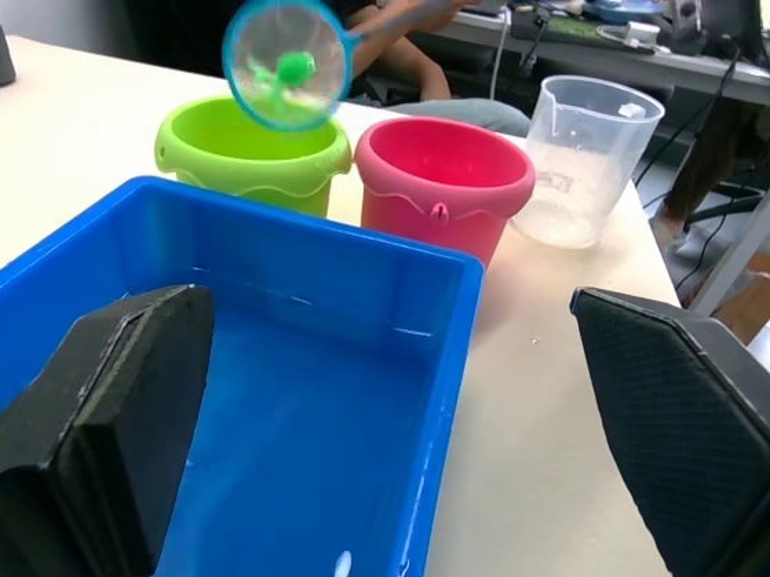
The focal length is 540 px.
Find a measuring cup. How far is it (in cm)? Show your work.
Position in the image: (584, 161)
Edges: (560, 247), (608, 81)
Size in the image = sqrt((608 - 560)**2 + (247 - 81)**2) = 173 px
Actual size ~ 13.7 cm
Distance from the camera = focal length * actual size / size in the image = 540 * 13.7 / 173 = 42.8 cm
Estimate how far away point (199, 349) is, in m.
0.089
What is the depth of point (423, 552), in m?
0.157
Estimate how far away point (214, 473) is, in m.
0.237
